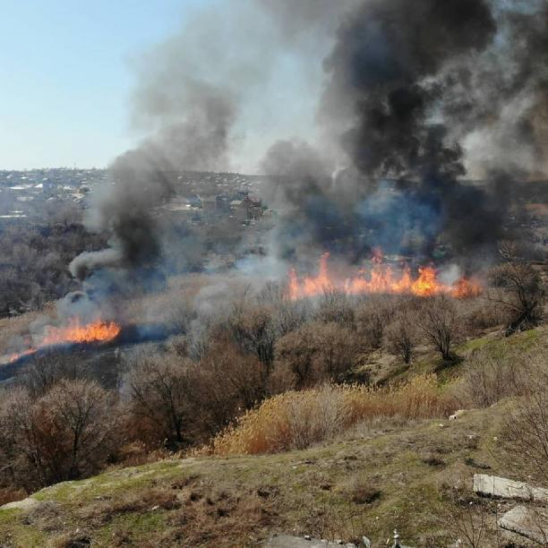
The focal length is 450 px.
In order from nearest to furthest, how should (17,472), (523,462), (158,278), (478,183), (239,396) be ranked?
(523,462) < (17,472) < (239,396) < (478,183) < (158,278)

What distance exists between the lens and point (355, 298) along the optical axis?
4325 cm

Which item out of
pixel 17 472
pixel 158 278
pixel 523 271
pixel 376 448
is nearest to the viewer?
pixel 376 448

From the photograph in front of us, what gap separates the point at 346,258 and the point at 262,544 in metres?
42.7

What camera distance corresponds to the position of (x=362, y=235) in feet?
160

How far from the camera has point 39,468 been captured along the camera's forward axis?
19062 mm

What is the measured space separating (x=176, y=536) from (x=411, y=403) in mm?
9564

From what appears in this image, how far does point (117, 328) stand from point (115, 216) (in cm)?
993

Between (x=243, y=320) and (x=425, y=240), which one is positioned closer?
(x=243, y=320)

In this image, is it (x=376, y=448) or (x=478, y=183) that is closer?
(x=376, y=448)

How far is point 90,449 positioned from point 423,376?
15005 mm

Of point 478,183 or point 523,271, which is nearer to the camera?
point 523,271

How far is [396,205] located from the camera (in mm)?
47000

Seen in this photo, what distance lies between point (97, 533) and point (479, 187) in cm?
4331

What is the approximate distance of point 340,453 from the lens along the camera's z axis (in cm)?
948

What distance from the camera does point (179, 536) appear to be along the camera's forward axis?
6.93 meters

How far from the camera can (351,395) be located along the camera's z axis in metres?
15.4

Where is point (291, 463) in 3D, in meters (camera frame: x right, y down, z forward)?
(0.35, 3.92, 9.40)

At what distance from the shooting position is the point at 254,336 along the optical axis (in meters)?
34.6

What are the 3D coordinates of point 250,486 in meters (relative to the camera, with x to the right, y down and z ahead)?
(-0.44, 3.95, 8.46)

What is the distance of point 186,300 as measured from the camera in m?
46.0

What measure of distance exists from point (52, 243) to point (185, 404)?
157 ft

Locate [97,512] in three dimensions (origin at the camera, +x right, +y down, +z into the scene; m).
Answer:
(-3.02, 4.08, 7.77)
